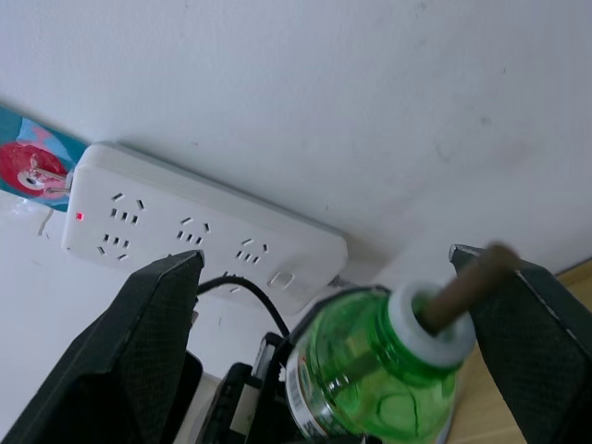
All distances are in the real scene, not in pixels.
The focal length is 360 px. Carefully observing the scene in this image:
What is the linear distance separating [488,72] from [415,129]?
52 millimetres

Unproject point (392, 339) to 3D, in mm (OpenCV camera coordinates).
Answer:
(21, 26, 79)

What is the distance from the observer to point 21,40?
0.19m

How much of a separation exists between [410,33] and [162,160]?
0.17 meters

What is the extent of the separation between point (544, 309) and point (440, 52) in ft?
0.58

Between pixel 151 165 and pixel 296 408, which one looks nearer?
pixel 296 408

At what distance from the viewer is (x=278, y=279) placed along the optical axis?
30.8cm

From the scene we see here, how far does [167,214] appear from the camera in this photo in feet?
0.84

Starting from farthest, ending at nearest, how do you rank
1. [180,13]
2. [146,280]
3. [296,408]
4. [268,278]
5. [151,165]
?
[268,278], [151,165], [180,13], [296,408], [146,280]

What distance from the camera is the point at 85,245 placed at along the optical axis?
0.27 metres

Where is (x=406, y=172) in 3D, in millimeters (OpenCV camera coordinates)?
(80, -34, 265)

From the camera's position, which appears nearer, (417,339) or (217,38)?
(417,339)

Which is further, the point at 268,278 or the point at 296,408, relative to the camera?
the point at 268,278

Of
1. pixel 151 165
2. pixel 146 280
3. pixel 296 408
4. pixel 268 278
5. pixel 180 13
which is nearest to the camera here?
pixel 146 280

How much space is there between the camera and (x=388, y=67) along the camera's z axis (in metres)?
0.21

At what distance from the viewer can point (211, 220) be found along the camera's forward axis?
262mm

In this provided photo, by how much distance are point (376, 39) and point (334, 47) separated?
0.02 m

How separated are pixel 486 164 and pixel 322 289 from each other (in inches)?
6.69

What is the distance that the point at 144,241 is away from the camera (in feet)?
0.89

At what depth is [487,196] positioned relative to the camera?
285 millimetres

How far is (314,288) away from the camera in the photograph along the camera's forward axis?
0.32 meters

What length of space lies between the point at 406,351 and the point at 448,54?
0.600 ft

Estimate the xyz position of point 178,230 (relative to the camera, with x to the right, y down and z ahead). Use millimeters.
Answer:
(-88, 8, 265)
